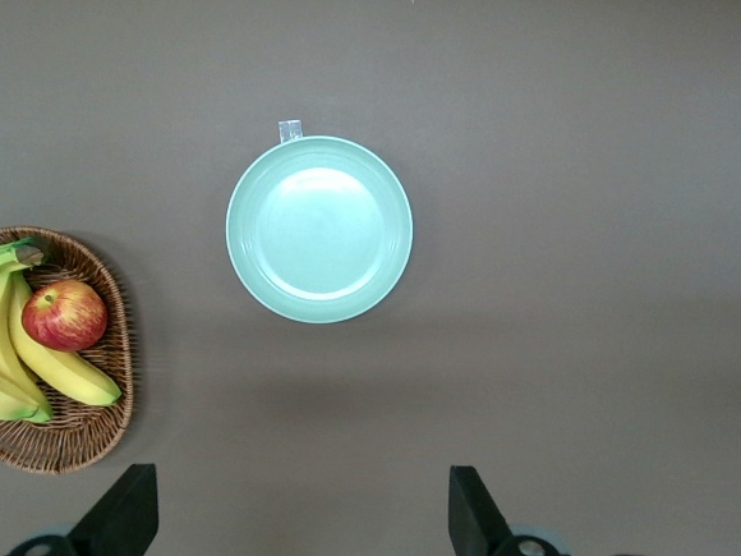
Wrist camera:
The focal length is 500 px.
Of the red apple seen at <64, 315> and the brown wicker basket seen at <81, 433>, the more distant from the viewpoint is the brown wicker basket.
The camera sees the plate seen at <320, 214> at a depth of 54 cm.
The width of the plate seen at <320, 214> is 20 cm.
